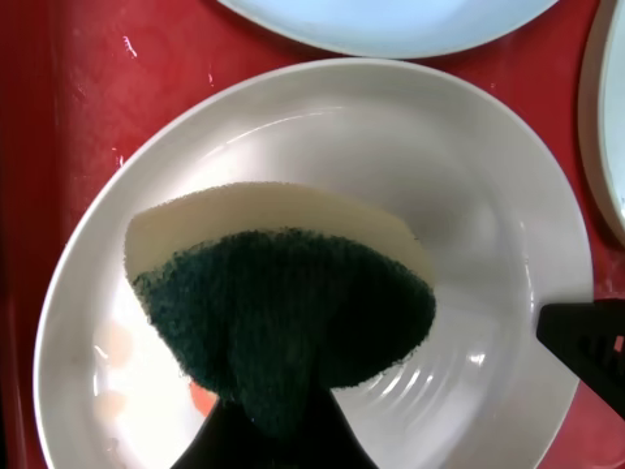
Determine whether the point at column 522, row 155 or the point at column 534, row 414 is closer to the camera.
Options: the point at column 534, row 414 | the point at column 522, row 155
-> the point at column 522, row 155
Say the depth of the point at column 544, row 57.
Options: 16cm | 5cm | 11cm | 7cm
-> 16cm
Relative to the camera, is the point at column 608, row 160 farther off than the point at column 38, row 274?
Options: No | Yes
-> Yes
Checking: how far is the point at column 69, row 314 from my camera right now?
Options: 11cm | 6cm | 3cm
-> 11cm
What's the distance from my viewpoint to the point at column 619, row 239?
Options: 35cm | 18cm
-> 18cm
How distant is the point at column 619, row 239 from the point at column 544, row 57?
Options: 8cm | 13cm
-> 8cm
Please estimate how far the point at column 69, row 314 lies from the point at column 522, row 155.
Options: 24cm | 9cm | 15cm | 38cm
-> 15cm
